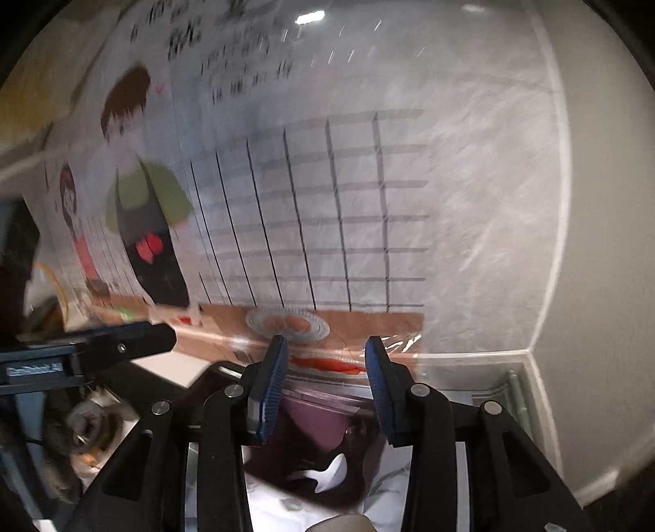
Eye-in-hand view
Distance of the white spoon near (327, 474) relative to the purple box near (315, 417)? They're about 58mm apart.
What is the distance between the spot at pixel (389, 349) and the spot at pixel (281, 325), measured point to point? It comes to 137mm.
distance the spot at pixel (486, 148) and the spot at pixel (464, 409) Roughly 195mm.
Estimate the distance from the camera to the purple box near (315, 417). 182mm, roughly.
what's the real distance the spot at pixel (444, 233) to the spot at pixel (324, 420) It's about 188mm.
Tell me the distance between the camera and the white spoon near (327, 474). It's about 127mm away.
Check whether the distance from the camera to the spot at pixel (283, 91) exceeds 310mm. no
